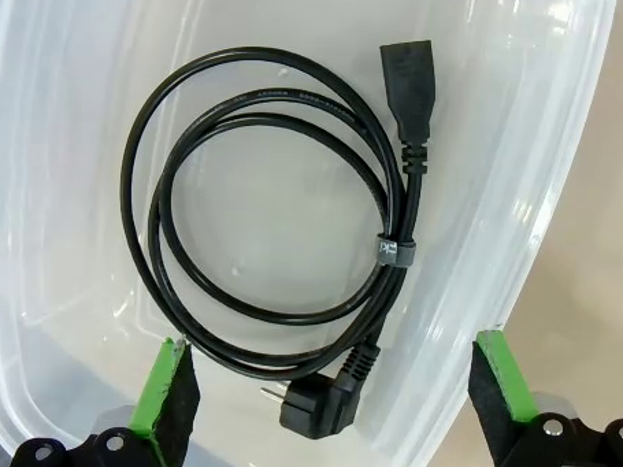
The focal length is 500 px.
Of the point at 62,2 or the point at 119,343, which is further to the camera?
the point at 119,343

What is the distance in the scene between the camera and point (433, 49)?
22.3 centimetres

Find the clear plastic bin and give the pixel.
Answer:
(555,155)

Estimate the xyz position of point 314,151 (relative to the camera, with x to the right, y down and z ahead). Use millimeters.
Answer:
(1, -42, 250)

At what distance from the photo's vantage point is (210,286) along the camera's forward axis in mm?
270

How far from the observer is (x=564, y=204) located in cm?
24.9

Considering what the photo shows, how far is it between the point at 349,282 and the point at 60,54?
0.188 m

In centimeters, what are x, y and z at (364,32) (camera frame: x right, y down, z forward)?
(2.5, -9.8, 22.7)

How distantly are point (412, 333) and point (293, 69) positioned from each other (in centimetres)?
16.7

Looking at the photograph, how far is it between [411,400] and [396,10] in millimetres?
235

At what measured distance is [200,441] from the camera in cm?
35.1

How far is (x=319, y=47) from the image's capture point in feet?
0.763

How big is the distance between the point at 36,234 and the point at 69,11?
0.358 feet

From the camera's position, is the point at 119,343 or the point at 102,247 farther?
the point at 119,343

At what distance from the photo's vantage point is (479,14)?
0.219 m

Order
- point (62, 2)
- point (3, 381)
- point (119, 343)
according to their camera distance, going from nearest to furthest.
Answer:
point (62, 2) < point (3, 381) < point (119, 343)

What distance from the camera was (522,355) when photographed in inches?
11.23

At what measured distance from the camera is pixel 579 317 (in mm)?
270
